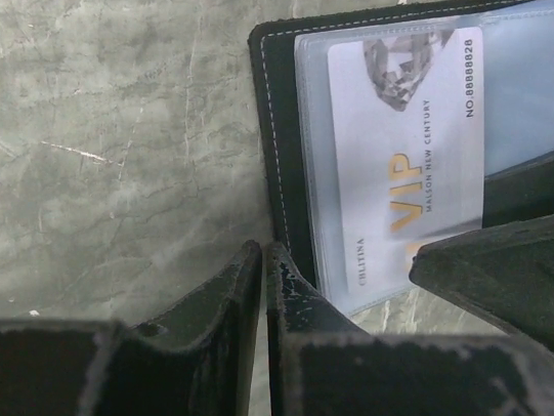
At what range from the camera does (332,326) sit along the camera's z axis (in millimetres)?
79

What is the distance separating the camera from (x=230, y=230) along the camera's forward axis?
0.148 meters

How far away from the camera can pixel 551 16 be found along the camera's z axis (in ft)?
0.495

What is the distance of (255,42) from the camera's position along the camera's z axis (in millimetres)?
130

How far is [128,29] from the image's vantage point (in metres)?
0.119

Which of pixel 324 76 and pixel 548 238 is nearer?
pixel 548 238

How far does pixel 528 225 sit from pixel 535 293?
0.060 ft

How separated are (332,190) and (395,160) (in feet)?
0.079

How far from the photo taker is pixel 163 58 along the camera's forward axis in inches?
4.89

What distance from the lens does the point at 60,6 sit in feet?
0.367

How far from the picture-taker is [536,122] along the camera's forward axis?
0.160 meters

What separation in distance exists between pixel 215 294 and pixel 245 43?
3.00 inches

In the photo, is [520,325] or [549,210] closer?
[520,325]

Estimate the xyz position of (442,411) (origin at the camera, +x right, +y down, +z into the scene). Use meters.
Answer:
(0.011, 0.014, 0.031)

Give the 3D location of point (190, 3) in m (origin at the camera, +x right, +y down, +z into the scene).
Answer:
(-0.024, -0.057, 0.122)

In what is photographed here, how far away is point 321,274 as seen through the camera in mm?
154

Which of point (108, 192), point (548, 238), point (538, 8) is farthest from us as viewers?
point (538, 8)

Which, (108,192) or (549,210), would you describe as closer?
(108,192)

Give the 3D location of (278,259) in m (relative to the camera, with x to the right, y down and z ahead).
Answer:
(0.000, 0.014, 0.120)

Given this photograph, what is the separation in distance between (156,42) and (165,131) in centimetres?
2.5

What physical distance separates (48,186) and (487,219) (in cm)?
14.8

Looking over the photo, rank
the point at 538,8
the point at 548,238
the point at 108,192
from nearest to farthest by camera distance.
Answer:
the point at 548,238, the point at 108,192, the point at 538,8
